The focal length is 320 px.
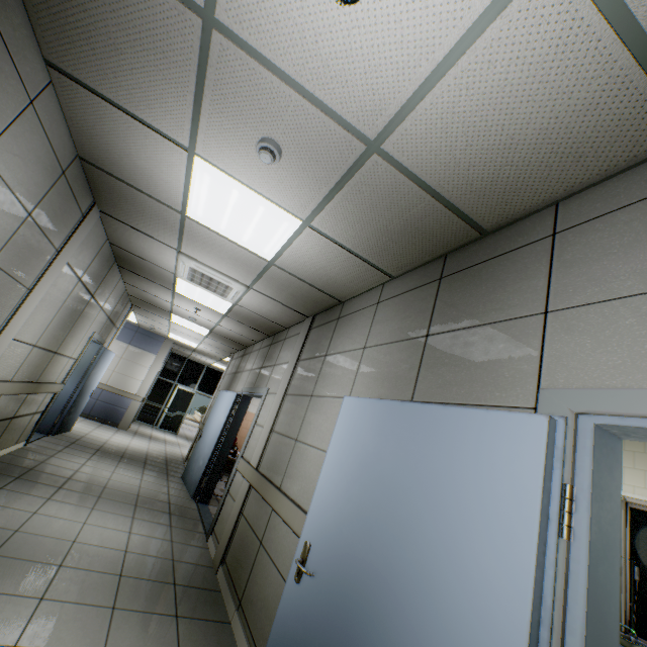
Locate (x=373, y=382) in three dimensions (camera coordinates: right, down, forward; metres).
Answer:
(0.41, 0.48, 2.64)

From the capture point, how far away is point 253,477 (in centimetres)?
387

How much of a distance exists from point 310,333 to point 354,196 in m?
2.53

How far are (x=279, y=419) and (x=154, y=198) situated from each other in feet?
9.39

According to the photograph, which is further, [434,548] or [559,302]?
[559,302]

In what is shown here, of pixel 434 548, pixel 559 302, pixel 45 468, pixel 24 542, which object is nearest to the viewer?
pixel 434 548

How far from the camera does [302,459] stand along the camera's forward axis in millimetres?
3111

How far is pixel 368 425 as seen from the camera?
6.96ft

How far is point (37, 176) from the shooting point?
2.60 meters

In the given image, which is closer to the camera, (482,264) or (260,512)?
(482,264)

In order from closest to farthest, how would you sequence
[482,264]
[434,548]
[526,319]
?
[434,548]
[526,319]
[482,264]

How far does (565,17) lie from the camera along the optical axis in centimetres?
116

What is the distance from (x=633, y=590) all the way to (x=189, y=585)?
5.80 metres

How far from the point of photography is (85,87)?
2.21 m

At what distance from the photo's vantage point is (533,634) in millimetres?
1054

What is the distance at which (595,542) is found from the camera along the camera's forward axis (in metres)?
1.11

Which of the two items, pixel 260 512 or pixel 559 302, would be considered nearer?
pixel 559 302

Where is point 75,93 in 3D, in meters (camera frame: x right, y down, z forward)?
(-1.74, -1.62, 2.27)

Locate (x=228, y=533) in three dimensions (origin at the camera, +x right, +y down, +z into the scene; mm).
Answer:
(-1113, 2470, 3809)

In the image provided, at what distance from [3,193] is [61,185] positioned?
0.70 m

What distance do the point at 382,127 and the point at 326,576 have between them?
2518 millimetres

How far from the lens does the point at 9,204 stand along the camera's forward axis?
246 centimetres

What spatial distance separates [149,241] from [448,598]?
4577mm
